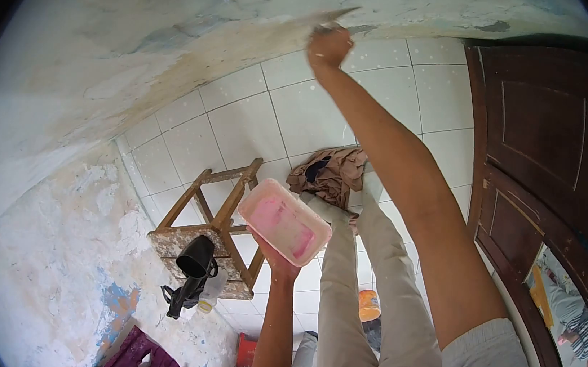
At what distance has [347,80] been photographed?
0.955ft

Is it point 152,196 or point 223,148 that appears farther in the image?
point 152,196

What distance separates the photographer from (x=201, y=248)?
0.51m

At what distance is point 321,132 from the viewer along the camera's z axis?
2.965ft

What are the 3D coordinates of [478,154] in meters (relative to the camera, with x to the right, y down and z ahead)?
(0.875, -0.160, 0.781)

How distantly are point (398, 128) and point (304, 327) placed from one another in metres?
1.93

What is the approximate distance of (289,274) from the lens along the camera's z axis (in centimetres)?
45.1

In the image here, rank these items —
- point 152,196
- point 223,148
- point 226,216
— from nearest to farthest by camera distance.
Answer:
point 226,216 < point 223,148 < point 152,196

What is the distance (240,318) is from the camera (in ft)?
5.46

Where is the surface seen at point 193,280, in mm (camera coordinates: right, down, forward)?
(-270, 251, 504)

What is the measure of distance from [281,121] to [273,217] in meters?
0.52

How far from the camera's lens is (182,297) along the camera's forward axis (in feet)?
1.51

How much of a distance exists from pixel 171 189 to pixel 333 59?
3.804ft

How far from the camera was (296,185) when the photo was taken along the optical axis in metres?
1.00

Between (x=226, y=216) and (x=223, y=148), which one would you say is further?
(x=223, y=148)

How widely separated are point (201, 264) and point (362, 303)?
113.4cm

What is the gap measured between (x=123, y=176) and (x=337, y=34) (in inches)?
54.21

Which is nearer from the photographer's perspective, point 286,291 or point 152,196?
point 286,291

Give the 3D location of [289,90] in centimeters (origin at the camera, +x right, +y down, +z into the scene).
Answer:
(-2.1, -37.9, 84.5)

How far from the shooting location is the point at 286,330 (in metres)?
0.38

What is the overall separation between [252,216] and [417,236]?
1.232 ft

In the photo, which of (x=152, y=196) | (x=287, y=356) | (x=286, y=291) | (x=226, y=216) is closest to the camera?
(x=287, y=356)

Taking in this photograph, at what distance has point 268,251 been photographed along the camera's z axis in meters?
0.45
